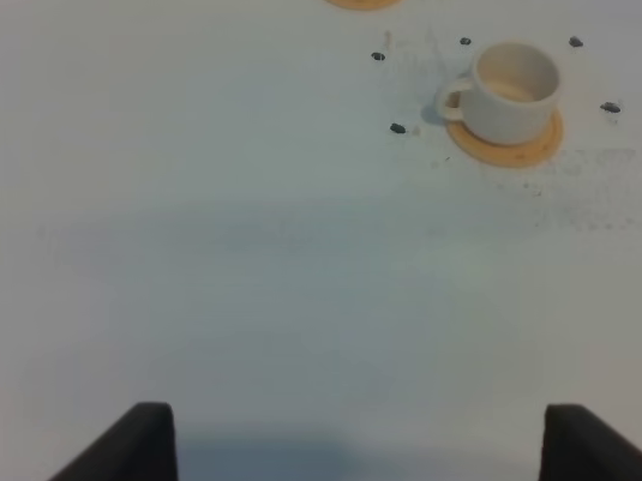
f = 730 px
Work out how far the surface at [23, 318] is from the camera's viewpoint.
roughly 353 millimetres
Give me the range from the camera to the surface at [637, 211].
roughly 411 millimetres
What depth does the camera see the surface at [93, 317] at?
roughly 355 millimetres
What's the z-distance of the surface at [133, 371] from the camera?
roughly 342 millimetres
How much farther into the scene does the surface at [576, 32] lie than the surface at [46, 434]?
roughly 168 millimetres
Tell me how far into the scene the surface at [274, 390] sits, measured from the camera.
roughly 340 millimetres
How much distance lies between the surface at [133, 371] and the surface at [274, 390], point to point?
roughly 65 millimetres
